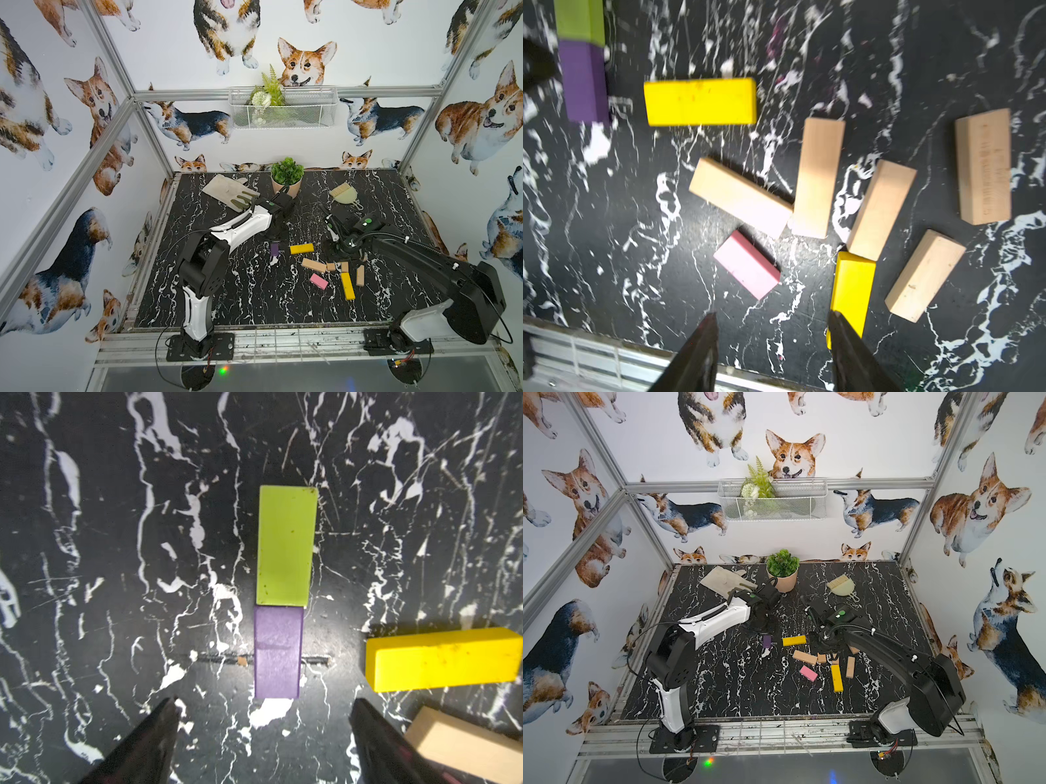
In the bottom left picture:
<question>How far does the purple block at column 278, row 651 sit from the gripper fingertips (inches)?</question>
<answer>It measures 1.7 in.</answer>
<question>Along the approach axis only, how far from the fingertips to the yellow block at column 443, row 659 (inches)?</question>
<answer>1.6 in.</answer>
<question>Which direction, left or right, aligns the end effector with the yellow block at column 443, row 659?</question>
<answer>Right, that's it.</answer>
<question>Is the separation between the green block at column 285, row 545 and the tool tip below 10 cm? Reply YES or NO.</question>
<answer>YES</answer>
